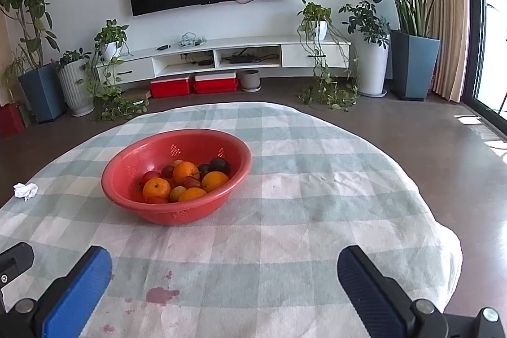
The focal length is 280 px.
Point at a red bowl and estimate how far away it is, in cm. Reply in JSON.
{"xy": [196, 146], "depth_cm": 43.0}
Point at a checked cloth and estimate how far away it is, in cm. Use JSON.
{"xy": [223, 328], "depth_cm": 21.5}
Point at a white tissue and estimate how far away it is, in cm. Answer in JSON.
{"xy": [24, 190], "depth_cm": 39.9}
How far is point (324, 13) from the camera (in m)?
1.692
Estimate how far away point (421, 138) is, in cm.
137.1
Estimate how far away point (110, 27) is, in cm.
195.9
